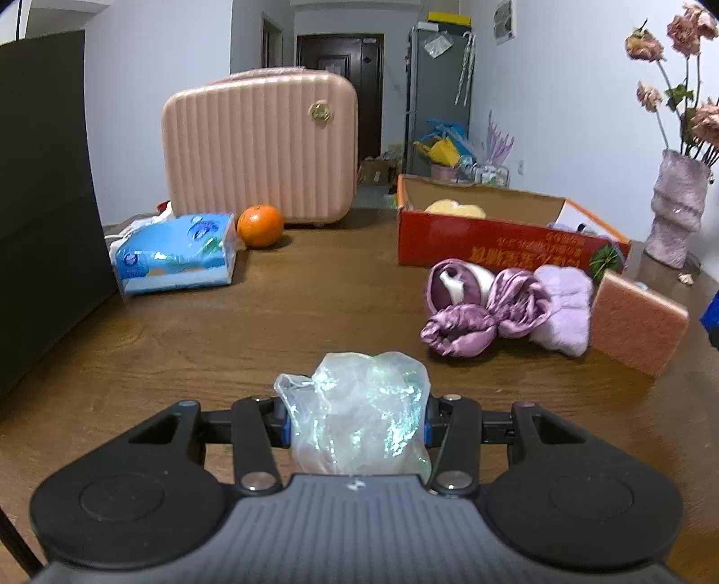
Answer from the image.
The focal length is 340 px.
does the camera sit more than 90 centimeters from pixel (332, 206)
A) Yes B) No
B

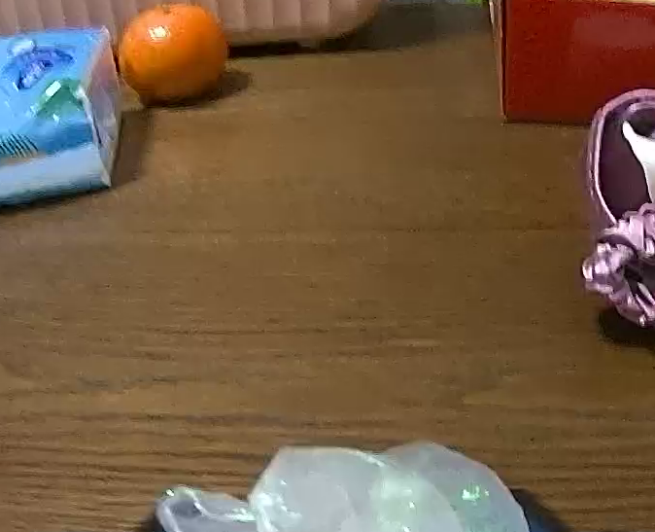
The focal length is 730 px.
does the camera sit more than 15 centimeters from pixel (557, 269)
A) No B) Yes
B

